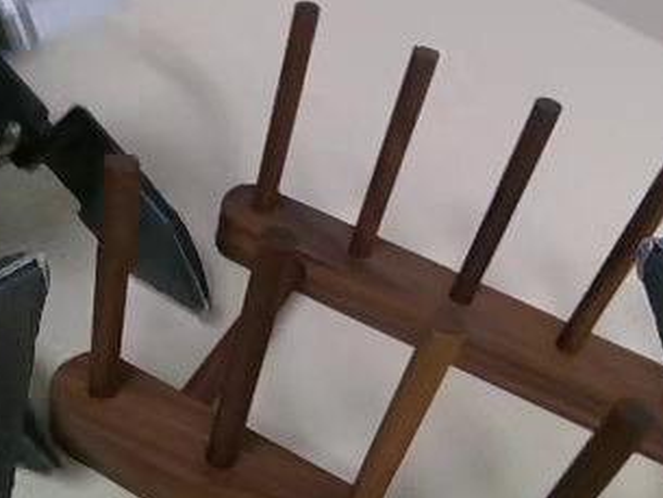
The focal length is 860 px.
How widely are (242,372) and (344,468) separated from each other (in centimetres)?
6.3

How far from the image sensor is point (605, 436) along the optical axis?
0.168 meters

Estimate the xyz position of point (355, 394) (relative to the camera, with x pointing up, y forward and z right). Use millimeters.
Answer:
(-46, 273, 7)

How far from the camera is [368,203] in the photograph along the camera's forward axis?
11.55 inches

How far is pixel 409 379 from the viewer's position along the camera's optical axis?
0.178 m

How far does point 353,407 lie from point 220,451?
0.060 m

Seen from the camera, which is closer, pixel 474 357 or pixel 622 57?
pixel 474 357

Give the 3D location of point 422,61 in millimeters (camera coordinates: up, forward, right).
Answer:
(57, 264, 27)

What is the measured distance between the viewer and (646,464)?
0.278 metres

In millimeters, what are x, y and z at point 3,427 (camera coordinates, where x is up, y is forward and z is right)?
(-18, 85, -33)

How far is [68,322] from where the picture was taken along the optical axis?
10.45 inches

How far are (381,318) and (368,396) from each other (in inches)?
1.19

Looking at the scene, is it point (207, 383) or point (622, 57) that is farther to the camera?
point (622, 57)

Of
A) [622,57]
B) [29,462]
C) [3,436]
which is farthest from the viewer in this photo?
[622,57]

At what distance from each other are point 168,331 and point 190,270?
2.1 cm

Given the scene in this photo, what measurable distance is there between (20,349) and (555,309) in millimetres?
260

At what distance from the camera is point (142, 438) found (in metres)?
0.225

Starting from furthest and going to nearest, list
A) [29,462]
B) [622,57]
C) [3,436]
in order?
[622,57], [29,462], [3,436]

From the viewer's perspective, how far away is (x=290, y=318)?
0.954ft

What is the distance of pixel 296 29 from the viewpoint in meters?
0.265

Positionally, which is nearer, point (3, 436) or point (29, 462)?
point (3, 436)

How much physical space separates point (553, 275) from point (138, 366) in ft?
0.564

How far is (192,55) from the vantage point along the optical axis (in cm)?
39.8
